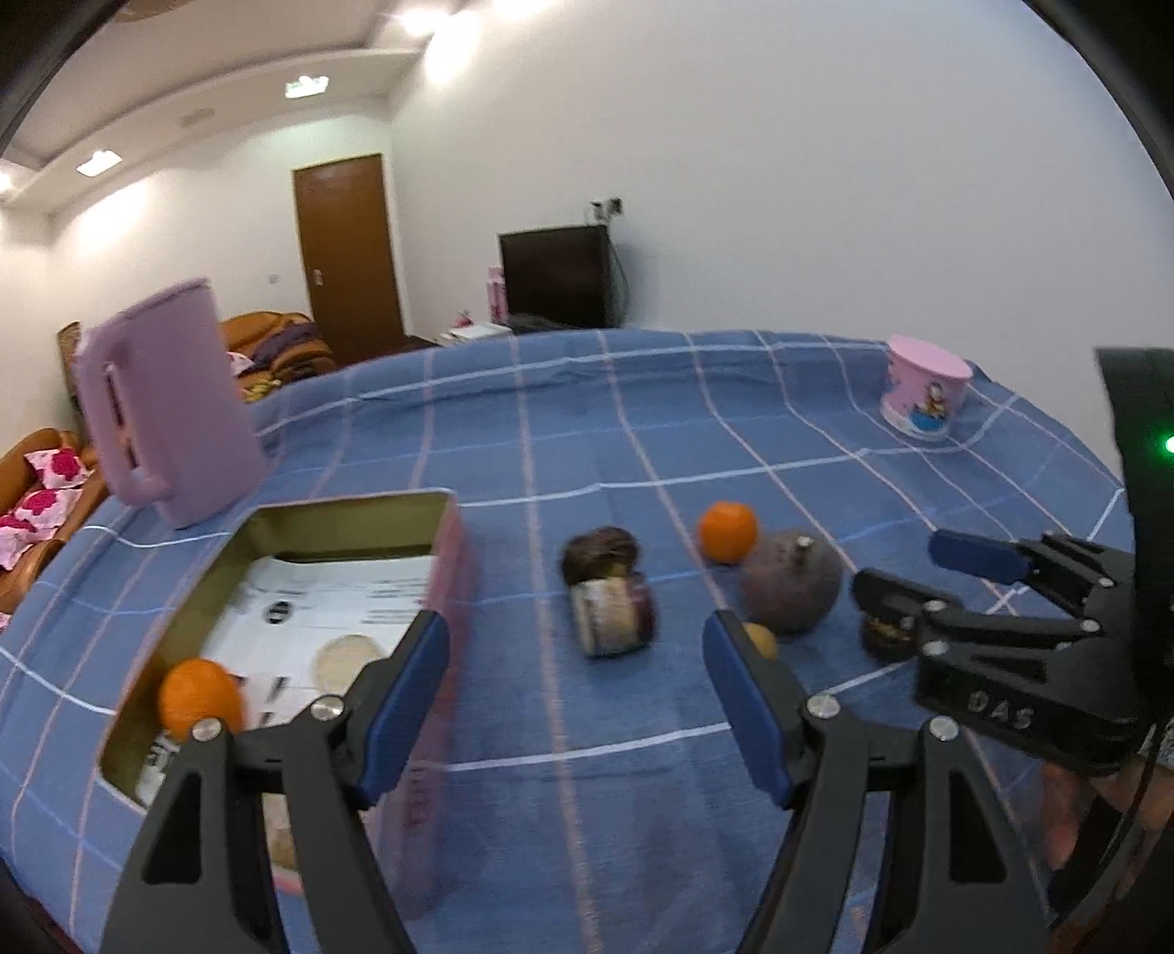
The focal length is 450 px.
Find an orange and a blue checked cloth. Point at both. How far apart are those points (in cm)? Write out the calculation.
Orange: pixel (727, 528), depth: about 22.7 cm
Blue checked cloth: pixel (605, 820), depth: about 12.9 cm
Difference in the image plane: about 12.0 cm
Depth difference = 22.7 - 12.9 = 9.8 cm
Total distance = sqrt(difference in the image plane^2 + depth difference^2) = sqrt(12.0^2 + 9.8^2) = 15.5 cm
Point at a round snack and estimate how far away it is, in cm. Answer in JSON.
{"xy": [340, 660], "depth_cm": 15.7}
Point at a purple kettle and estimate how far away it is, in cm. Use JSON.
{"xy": [197, 452], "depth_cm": 29.6}
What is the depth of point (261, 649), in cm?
19.3
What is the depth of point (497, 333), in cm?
203.5
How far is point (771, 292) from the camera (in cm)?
112.3
